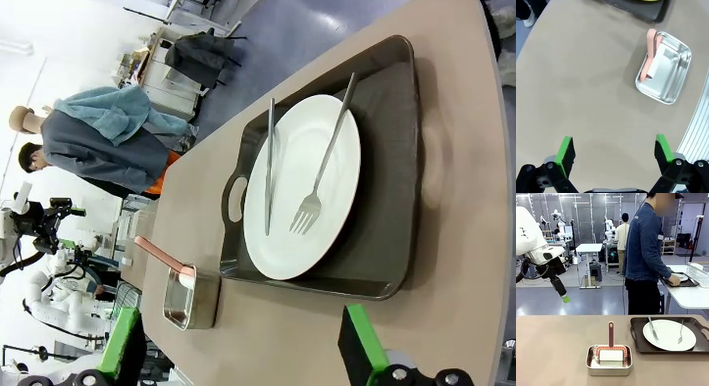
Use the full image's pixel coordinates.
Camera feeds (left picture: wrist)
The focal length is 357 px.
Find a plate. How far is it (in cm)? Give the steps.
Pixel: (303, 189)
Edge pixels: (273, 278), (330, 96)
Span in pixels = √((330 − 273)² + (278 − 96)²) = 191 px
Physical span ≈ 25.4 cm
Distance from the camera = focal length × physical span / span in pixels = 357 × 25.4 / 191 = 47.5 cm
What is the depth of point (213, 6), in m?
4.51
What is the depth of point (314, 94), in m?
0.50
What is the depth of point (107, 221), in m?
4.21
